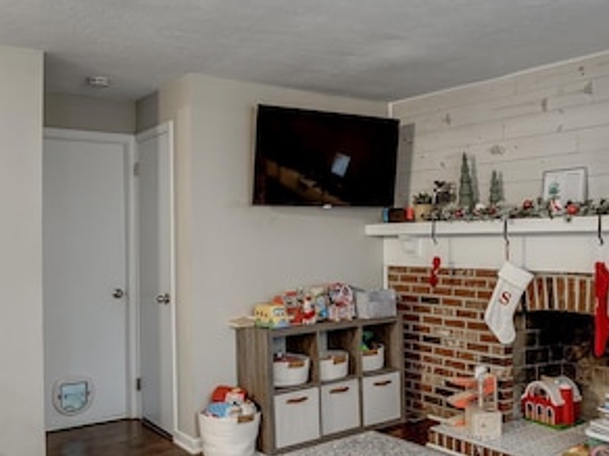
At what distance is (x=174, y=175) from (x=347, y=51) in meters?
1.40

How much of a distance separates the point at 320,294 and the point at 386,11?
1968mm

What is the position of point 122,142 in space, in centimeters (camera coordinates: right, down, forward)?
(-127, -60, 497)

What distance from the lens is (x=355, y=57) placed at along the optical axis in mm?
3734

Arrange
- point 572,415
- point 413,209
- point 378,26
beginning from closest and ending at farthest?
point 378,26, point 572,415, point 413,209

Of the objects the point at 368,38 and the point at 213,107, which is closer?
the point at 368,38

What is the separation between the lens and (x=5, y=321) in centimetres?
363

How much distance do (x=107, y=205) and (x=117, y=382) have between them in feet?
4.14

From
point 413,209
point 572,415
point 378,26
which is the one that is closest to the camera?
point 378,26

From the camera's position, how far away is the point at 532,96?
393 cm

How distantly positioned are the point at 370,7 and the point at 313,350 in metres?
2.16

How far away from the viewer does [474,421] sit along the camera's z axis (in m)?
3.71

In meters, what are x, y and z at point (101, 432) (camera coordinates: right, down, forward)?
(-1.34, 1.37, 4.70)

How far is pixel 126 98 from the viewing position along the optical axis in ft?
16.1

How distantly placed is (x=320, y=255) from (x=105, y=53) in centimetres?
184

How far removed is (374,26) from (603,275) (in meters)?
1.72

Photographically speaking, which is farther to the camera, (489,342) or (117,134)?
(117,134)

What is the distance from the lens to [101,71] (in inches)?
162

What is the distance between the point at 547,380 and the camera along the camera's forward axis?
3968mm

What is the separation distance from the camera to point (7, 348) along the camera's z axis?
11.9ft

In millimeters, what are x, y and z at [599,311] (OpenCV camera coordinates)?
(1541, 436, 3356)

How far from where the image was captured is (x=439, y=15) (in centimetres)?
302

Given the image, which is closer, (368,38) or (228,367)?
(368,38)
